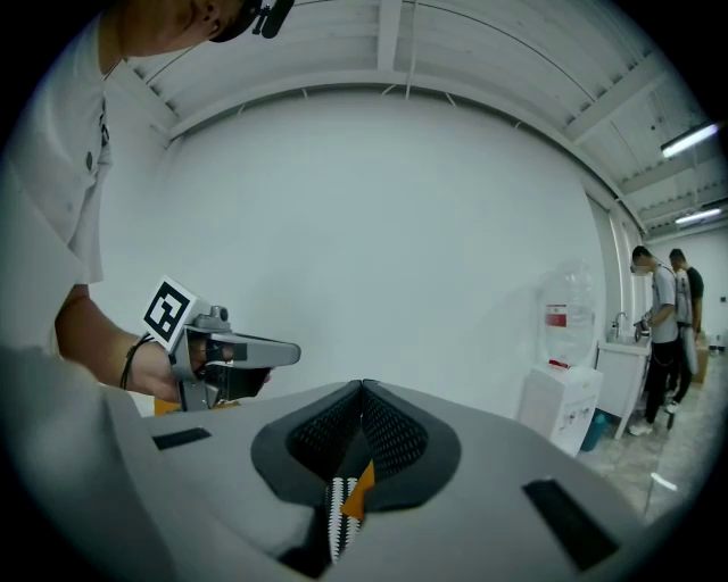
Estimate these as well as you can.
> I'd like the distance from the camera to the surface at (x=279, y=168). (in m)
0.818 m
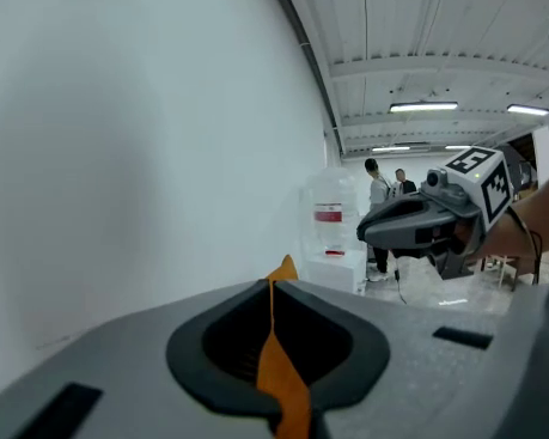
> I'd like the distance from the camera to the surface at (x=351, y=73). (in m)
1.819 m
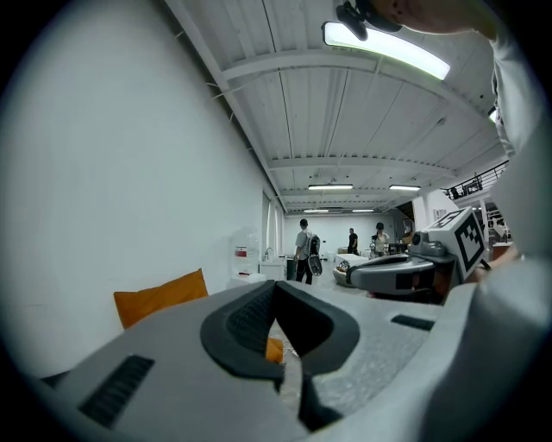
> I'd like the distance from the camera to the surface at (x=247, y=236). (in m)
1.367 m
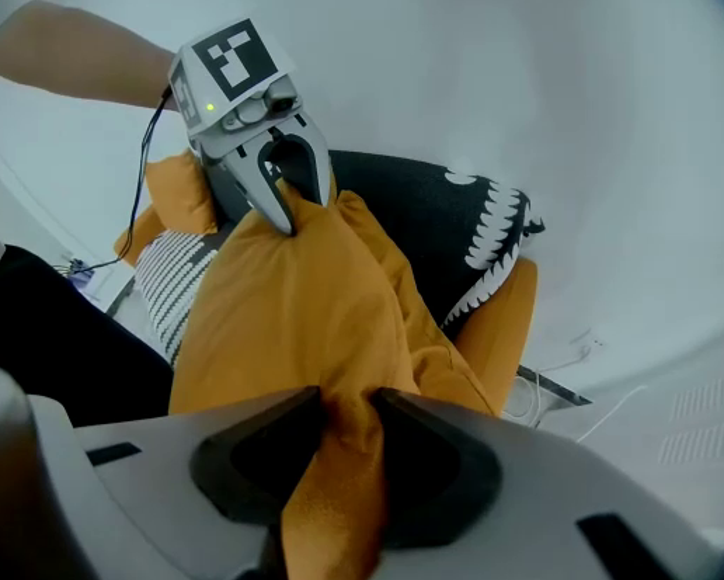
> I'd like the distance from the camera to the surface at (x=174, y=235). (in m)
0.868 m
